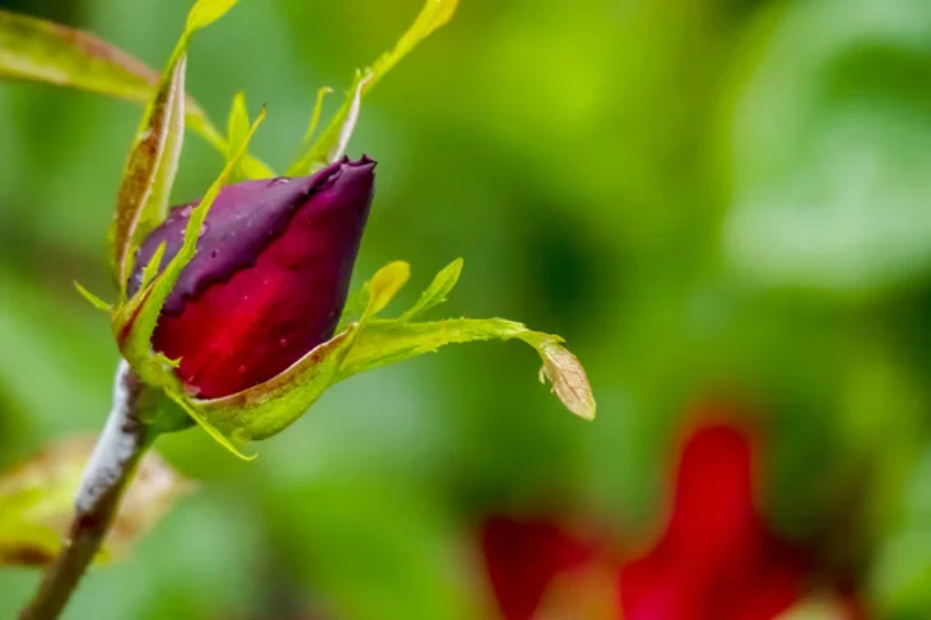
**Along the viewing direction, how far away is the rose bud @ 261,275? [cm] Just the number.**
19.7

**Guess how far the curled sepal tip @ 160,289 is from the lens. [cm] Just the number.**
19.4

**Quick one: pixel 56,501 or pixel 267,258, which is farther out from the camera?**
pixel 56,501

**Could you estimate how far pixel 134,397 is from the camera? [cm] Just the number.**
20.3

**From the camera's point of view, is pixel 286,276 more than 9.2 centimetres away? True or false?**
True

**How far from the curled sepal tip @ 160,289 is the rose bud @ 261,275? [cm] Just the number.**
1.0

